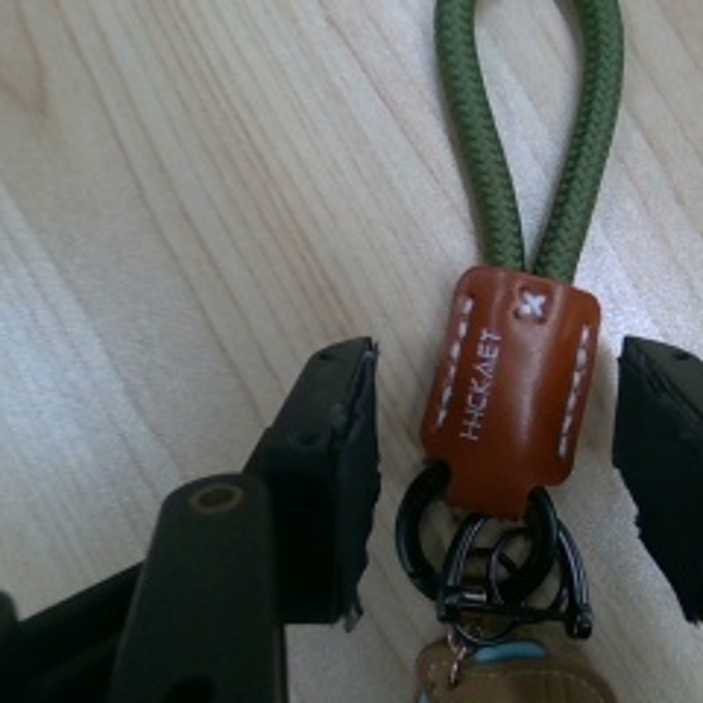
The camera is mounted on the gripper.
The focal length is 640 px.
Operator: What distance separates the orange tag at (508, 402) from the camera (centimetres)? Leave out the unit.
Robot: 10.2
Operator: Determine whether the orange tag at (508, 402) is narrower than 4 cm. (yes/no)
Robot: Yes
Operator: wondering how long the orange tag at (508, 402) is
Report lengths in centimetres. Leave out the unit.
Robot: 3.8
